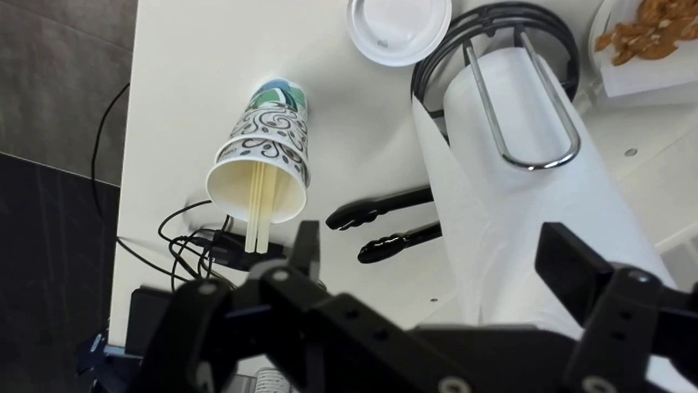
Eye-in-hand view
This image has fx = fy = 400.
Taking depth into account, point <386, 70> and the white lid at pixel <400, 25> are 5.2 cm apart.
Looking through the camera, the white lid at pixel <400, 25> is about 37.7 cm away.
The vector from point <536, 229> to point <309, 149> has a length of 32.0 cm.
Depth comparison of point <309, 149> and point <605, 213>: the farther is point <309, 149>.
